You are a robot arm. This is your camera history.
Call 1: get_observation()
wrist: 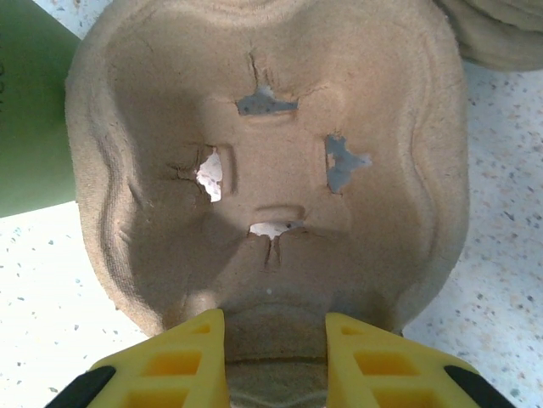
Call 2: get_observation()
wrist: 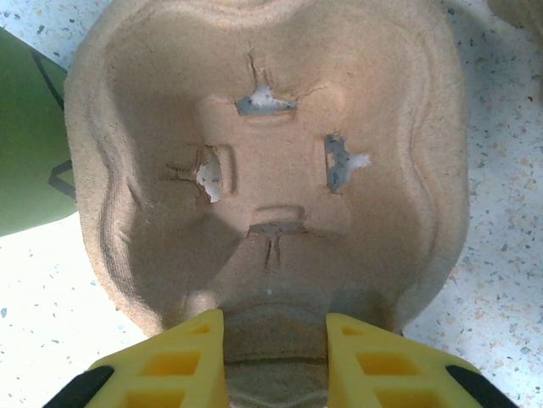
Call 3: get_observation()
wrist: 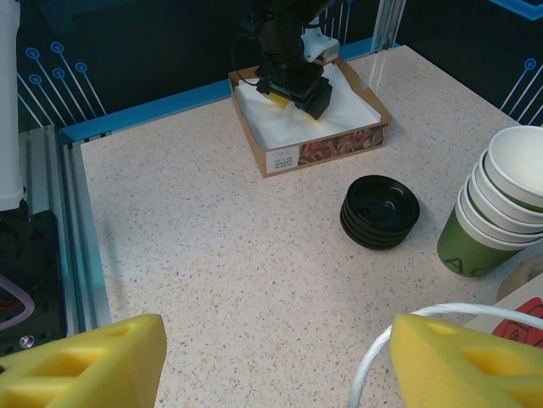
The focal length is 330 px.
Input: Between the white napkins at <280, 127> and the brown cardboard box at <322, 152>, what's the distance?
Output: 0.091 meters.
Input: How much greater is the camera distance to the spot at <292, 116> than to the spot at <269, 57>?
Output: 0.097 meters.
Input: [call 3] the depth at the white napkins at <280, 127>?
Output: 0.553 meters.
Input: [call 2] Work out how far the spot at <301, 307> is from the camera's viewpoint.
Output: 0.088 meters.
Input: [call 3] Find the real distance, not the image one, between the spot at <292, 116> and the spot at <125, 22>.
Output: 0.316 meters.
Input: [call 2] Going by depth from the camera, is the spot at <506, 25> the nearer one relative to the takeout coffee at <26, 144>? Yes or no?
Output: No.
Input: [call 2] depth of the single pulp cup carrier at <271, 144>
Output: 0.127 meters.
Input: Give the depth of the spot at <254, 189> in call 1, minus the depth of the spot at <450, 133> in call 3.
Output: -0.433 meters.
